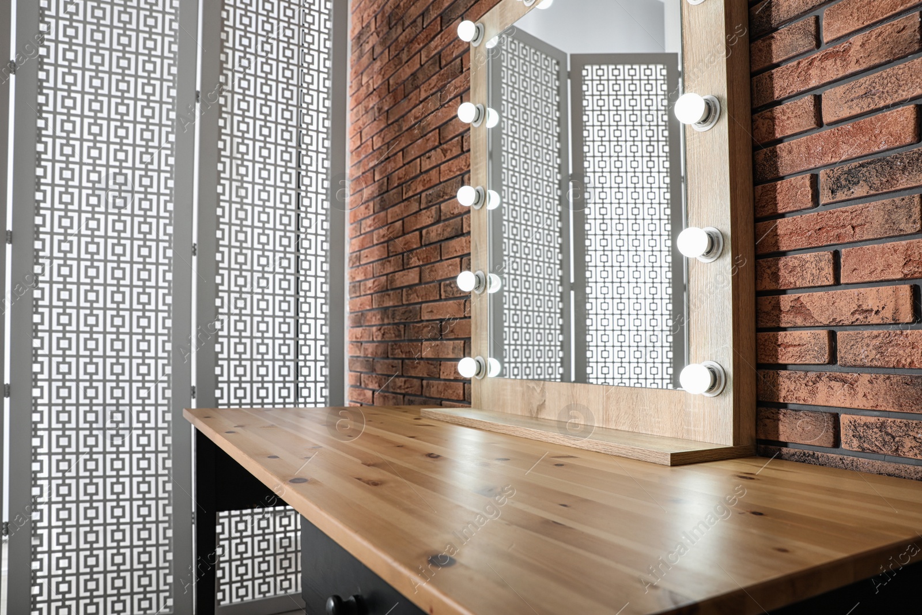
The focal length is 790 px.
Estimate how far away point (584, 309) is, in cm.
121.7
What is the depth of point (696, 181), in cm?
101.6
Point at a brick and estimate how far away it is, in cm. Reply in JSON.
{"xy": [837, 307], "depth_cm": 90.4}
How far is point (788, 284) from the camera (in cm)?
95.3
